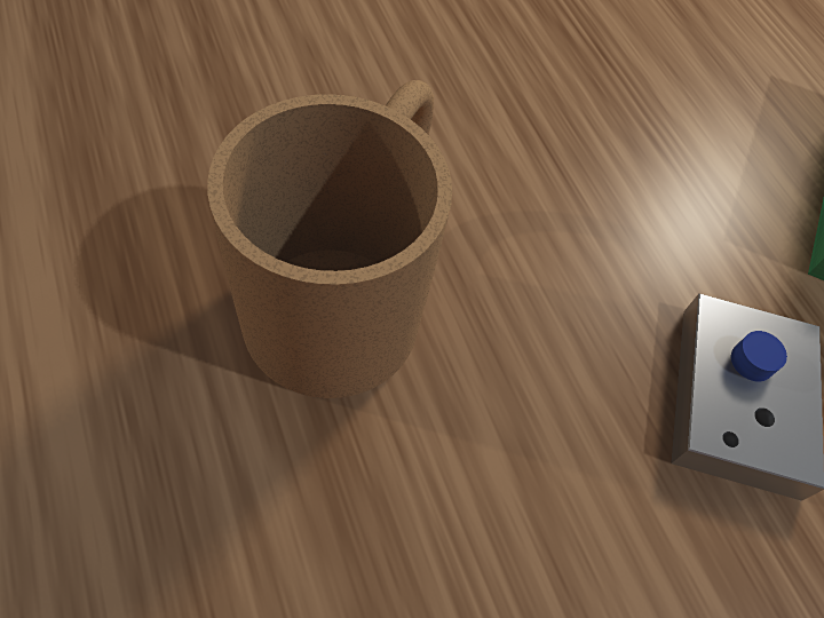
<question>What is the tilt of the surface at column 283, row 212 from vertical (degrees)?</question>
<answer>1</answer>
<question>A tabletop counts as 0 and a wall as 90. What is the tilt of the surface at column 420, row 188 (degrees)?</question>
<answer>89</answer>
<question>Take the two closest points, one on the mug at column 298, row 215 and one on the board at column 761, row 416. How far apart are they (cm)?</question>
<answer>10.3</answer>
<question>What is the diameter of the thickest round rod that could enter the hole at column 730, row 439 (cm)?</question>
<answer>0.6</answer>
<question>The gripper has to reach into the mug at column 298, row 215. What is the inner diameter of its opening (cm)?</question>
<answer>6.3</answer>
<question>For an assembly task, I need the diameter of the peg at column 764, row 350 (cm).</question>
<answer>1.7</answer>
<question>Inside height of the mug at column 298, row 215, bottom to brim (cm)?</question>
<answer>7.9</answer>
